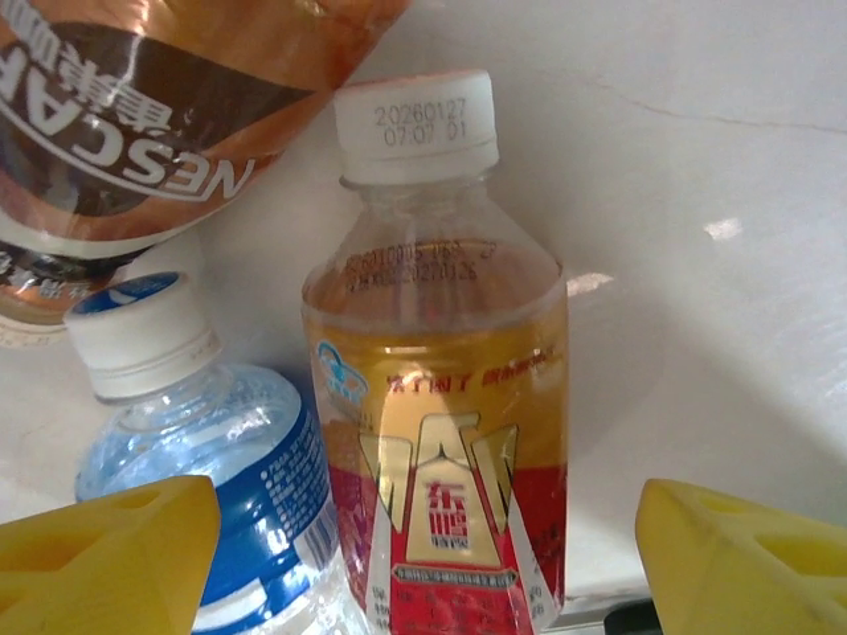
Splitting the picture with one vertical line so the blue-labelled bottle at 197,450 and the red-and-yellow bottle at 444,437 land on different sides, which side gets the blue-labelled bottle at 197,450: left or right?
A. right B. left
B

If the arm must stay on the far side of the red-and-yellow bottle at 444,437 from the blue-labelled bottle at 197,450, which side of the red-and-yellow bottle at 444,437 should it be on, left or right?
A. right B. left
A

